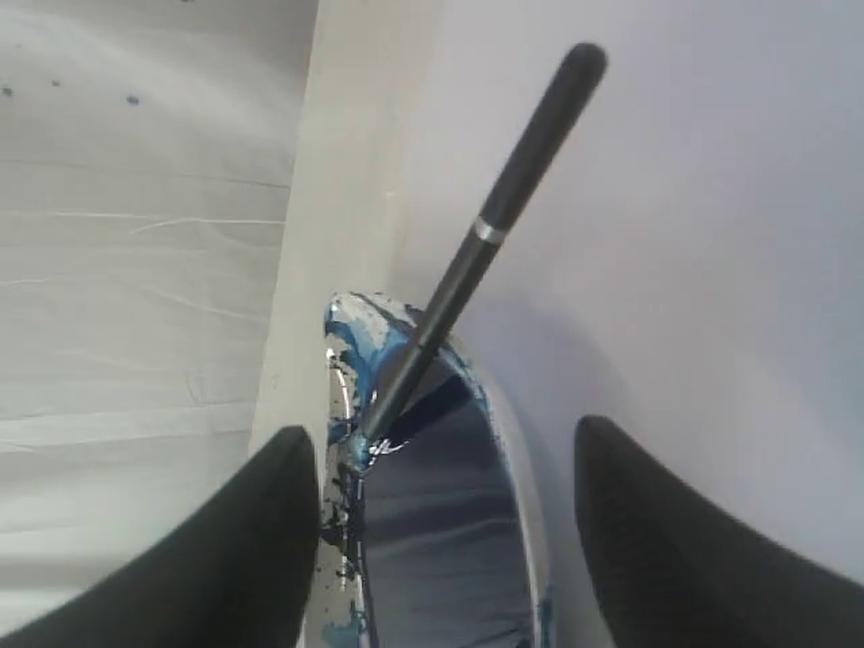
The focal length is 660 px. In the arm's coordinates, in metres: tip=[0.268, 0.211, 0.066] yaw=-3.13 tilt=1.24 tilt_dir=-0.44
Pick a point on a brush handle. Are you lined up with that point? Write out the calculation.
Brush handle: pixel (577, 77)
Going straight down, the gripper lands at: (740, 463)
Offset right in the image ~ 0.006 m (measured parallel to the ground, though from here the point appears left of the landing spot)
Offset up in the image ~ 0.077 m
Image right, in the arm's axes = (cos(yaw), sin(yaw)) = (cos(-3.13), sin(-3.13)) = (-1.000, -0.012)
Image up, in the arm's axes = (-sin(yaw), cos(yaw)) = (0.012, -1.000)
Move = offset right * image right + offset up * image up = 0.006 * (-1.000, -0.012) + 0.077 * (0.012, -1.000) = (-0.005, -0.077) m
Goal = tip + move = (0.268, 0.211) + (-0.005, -0.077) = (0.263, 0.134) m
Distance to move = sqrt((-0.005)**2 + (-0.077)**2) = 0.077 m
Lined up (within 0.02 m)? 0.077 >= 0.02, so no
